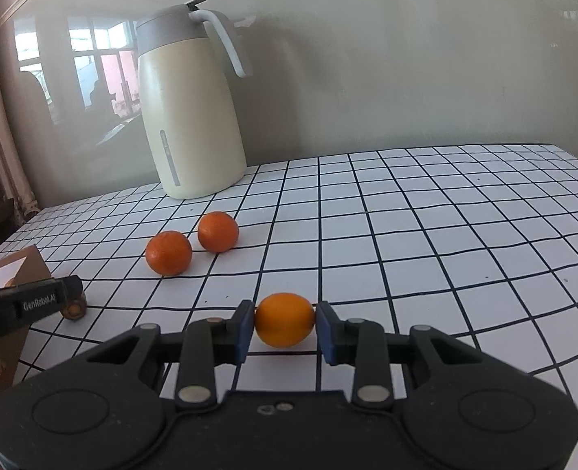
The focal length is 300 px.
Query: Looking at this photo, is point (460, 307) farther from the camera than the small yellow-orange fruit at (284, 320)?
Result: Yes
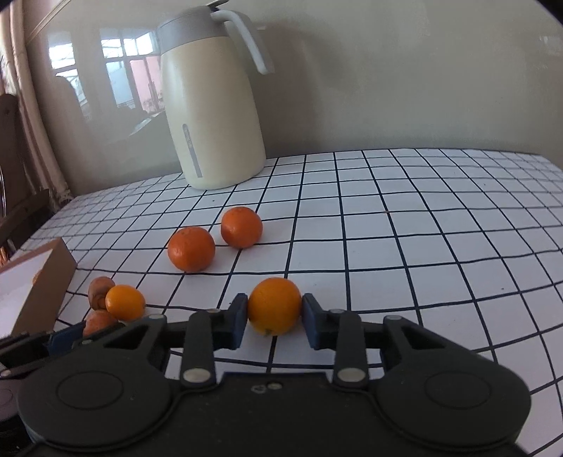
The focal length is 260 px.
Query: Looking at this photo, is the orange at (274, 305) farther from the camera than the cream jug at (215, 116)?
Result: No
